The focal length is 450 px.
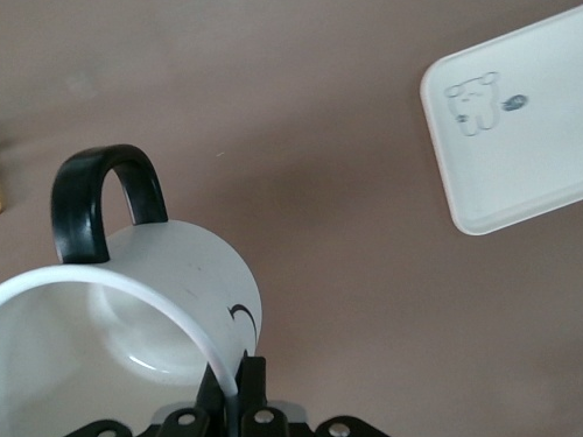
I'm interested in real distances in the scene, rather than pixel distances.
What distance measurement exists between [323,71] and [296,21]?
0.194ft

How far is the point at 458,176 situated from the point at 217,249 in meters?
0.43

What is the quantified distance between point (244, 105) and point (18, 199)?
280 millimetres

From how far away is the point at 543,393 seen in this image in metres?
0.67

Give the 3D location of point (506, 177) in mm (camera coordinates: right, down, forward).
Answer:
(257, -49, 554)

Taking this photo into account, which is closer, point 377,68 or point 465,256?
point 377,68

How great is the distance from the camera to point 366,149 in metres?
0.53

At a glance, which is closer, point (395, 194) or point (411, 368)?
point (395, 194)

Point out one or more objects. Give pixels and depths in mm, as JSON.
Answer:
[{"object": "cup", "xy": [110, 358], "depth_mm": 207}]

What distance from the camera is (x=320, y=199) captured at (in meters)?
0.54

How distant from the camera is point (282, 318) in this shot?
0.58 meters

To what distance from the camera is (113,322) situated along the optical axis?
0.21 metres

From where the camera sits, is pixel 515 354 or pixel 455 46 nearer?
pixel 455 46

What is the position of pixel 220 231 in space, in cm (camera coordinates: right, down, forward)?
(-8.5, 1.5, 53.6)

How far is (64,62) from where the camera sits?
45.8 centimetres

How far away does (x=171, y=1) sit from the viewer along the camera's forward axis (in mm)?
452

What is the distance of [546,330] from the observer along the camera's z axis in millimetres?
634

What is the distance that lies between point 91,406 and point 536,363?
2.112ft
